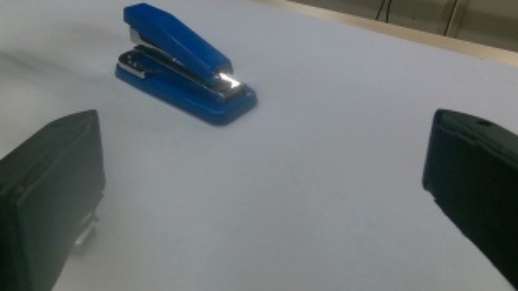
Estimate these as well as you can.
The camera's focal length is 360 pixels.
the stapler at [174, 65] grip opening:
5.9 cm
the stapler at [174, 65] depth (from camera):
29.5 cm
